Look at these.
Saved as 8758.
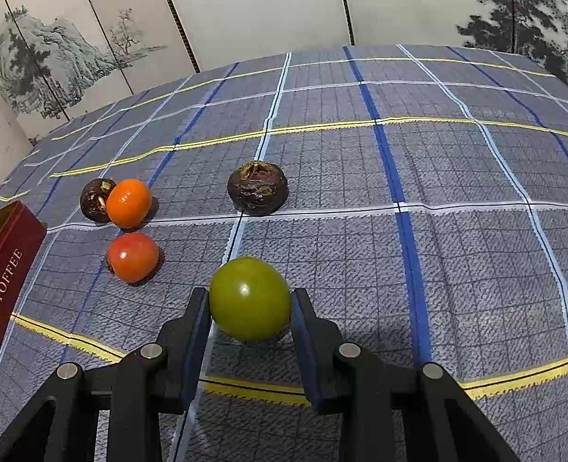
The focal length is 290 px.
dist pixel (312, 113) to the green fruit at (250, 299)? 22.5 cm
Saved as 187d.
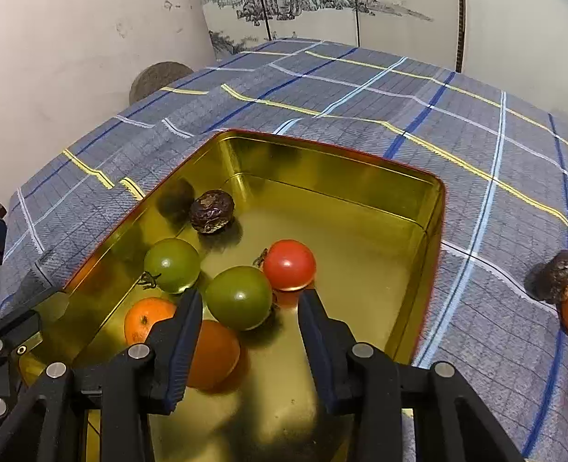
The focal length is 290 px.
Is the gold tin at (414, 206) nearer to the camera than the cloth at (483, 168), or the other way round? the gold tin
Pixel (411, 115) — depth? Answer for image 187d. 30.0 cm
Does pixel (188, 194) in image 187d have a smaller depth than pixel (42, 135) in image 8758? yes
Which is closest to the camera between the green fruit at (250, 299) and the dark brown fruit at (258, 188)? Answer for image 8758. the green fruit
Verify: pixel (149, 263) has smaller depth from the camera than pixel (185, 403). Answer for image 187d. no
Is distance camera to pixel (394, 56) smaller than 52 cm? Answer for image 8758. yes
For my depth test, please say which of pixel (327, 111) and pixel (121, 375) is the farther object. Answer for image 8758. pixel (327, 111)
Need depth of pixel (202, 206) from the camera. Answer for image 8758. 20.9 cm
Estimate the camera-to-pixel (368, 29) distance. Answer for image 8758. 64.0 cm
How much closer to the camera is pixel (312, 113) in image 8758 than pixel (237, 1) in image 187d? 84.9 cm
